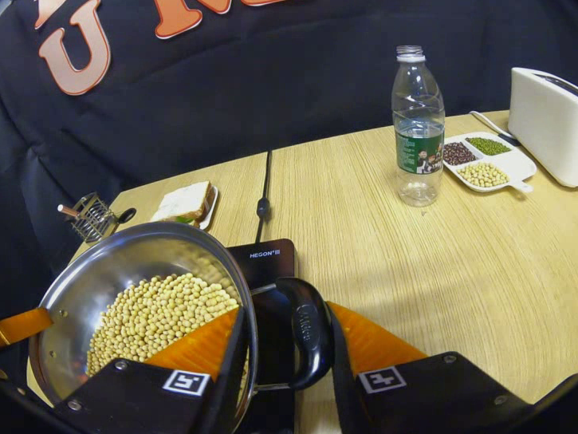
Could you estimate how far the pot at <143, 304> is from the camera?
209 mm
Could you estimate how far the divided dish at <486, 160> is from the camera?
307 mm
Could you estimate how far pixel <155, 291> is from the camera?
218 mm
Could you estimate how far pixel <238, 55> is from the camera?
431 mm
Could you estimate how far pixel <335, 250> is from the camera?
313 mm
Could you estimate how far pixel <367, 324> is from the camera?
116 mm
